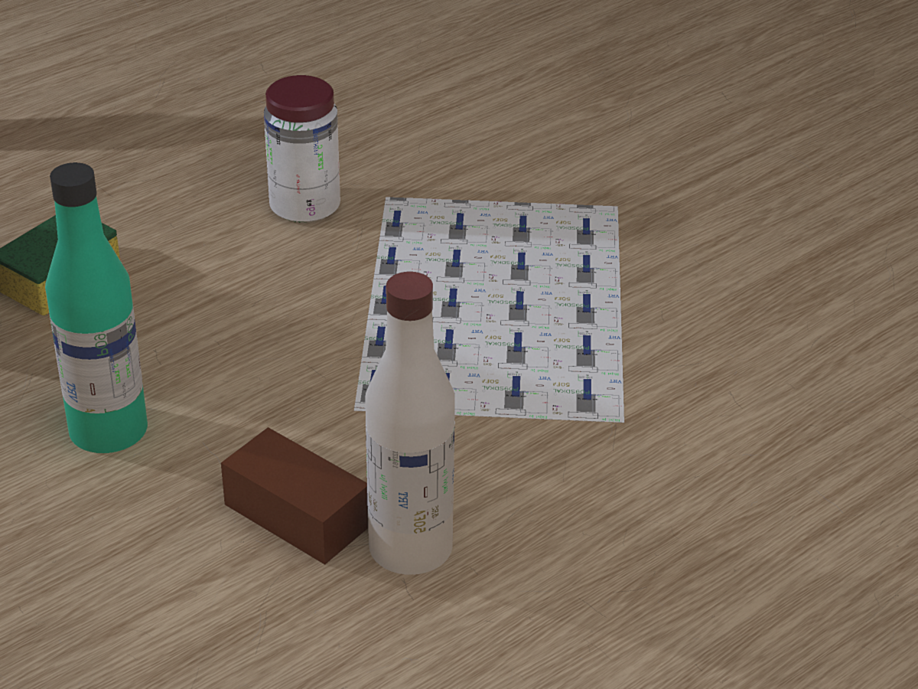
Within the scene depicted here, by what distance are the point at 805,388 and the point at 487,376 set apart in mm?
252

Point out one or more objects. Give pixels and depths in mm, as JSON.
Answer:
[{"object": "block", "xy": [295, 494], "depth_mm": 1270}, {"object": "bottle", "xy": [92, 321], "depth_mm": 1286}]

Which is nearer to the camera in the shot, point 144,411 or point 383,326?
point 144,411

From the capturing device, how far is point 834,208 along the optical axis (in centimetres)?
163.3

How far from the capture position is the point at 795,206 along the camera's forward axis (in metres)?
1.64

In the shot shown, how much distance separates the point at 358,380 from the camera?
1.43 metres

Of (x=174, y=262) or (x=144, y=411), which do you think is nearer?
(x=144, y=411)

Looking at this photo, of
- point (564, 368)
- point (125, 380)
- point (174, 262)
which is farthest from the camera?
point (174, 262)

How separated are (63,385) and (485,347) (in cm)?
34.2

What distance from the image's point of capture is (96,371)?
51.72 inches

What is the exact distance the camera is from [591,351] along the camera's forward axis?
1.47 m

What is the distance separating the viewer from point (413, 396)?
3.858 feet

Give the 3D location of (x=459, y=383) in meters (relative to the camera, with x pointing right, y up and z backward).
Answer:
(0.000, -0.031, -1.433)

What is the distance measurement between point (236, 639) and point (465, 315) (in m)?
0.39

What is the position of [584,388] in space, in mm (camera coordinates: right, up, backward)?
(99, -35, -1430)

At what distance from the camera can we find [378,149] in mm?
1699

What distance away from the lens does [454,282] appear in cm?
153.8

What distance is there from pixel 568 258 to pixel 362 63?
1.255 ft
